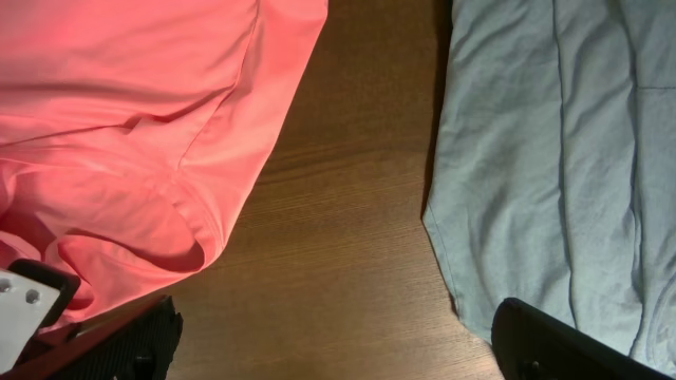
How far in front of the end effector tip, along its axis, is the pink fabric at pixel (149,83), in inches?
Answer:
9.4 inches
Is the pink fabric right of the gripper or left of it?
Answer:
left
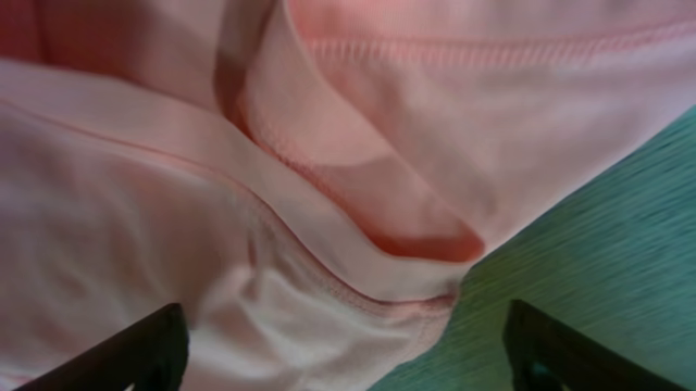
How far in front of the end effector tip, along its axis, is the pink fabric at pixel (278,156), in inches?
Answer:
0.8 inches
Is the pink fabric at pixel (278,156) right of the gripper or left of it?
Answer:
left
